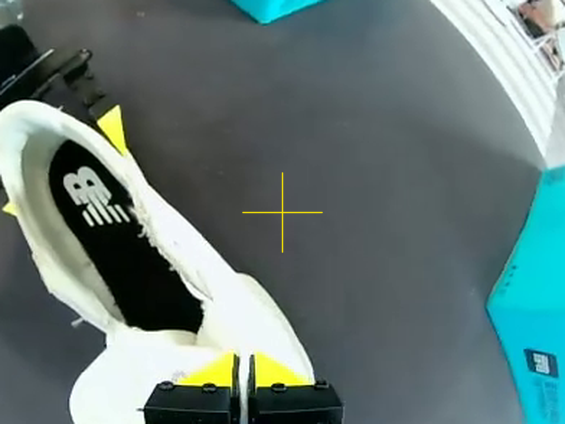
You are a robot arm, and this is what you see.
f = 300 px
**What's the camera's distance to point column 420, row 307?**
About 278 mm

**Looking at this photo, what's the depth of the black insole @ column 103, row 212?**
About 185 mm

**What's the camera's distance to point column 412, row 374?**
About 266 mm

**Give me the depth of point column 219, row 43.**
About 268 mm

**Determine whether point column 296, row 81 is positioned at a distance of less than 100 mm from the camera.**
No

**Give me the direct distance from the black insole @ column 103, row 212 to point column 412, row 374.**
About 325 mm

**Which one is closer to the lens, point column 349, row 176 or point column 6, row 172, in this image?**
Point column 6, row 172

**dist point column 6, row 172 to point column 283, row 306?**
About 229 mm

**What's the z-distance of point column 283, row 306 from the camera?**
About 244 mm

